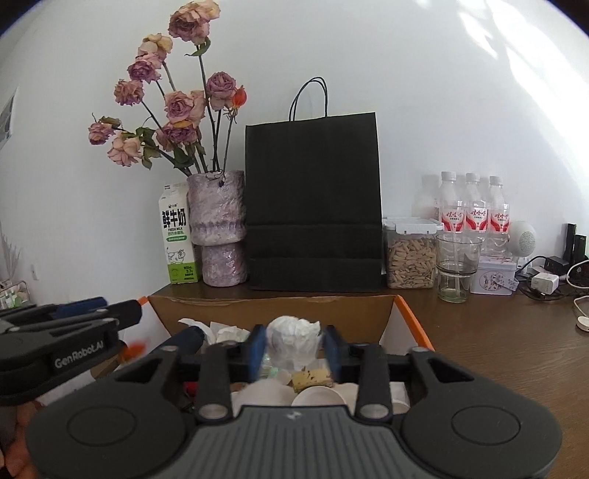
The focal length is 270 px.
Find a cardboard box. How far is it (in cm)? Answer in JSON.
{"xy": [379, 318], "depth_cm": 29.7}
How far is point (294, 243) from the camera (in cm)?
51.2
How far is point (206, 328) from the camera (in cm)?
30.2
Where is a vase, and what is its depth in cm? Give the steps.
Position in the image: (215, 195)
Edges: (215, 172), (218, 245)
Apparent size = √((218 − 215)² + (245 − 172)²) = 73 px
Actual size ≈ 14.5 cm
Depth = focal length × actual size / apparent size = 270 × 14.5 / 73 = 53.6 cm
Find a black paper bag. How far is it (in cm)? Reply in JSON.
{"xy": [311, 173], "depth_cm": 47.6}
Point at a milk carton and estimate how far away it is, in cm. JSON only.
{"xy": [183, 268], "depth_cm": 60.3}
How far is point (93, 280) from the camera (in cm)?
83.4
